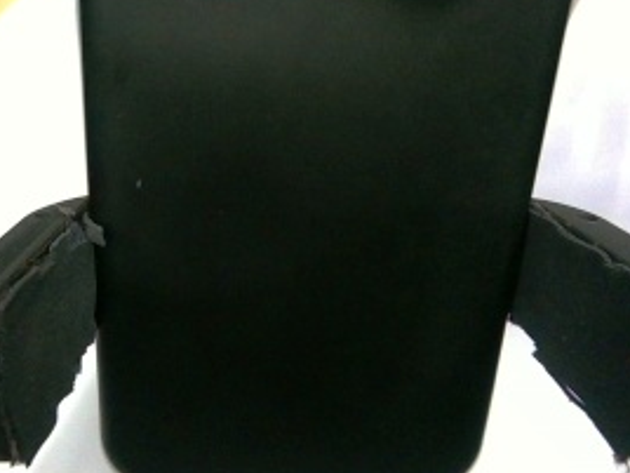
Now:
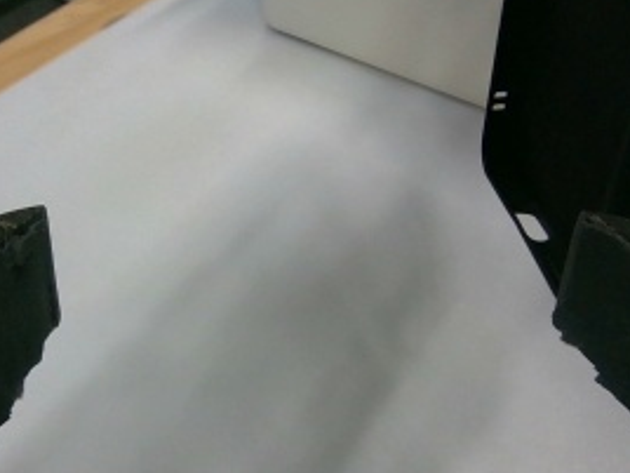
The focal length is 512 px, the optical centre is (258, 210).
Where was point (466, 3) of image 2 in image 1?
out of view
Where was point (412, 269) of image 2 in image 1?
hidden
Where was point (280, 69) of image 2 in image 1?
hidden
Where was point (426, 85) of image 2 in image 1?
hidden
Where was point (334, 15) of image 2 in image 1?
hidden
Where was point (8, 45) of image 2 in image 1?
out of view
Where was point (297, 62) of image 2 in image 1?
hidden
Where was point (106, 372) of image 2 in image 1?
hidden
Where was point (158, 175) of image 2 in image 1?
hidden
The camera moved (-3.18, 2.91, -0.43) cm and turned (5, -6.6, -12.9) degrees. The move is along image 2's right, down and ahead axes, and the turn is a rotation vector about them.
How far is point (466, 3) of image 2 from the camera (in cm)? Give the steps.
In image 1: out of view, so can't triangulate
Depth ≈ 25.8 cm
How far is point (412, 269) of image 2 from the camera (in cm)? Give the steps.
In image 1: hidden, so can't triangulate
Depth ≈ 23.9 cm
